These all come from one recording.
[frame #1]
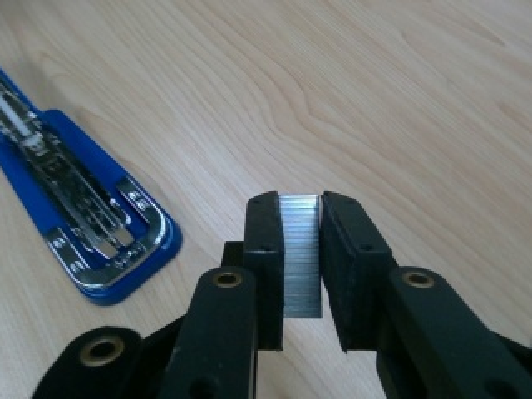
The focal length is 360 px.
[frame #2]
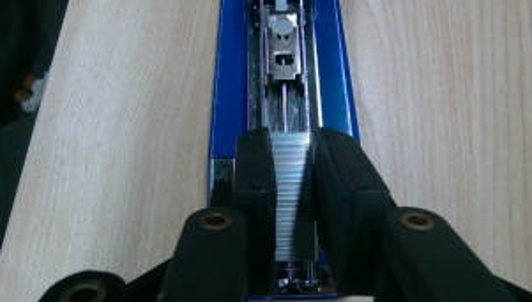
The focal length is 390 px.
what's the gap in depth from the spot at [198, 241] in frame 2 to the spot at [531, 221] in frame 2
Roughly 7.8cm.
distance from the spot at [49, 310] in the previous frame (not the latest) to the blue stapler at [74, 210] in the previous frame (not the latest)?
Somewhere around 5.1cm.
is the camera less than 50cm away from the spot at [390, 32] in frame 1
Yes
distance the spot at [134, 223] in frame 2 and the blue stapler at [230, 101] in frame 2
That's roughly 5.9cm.
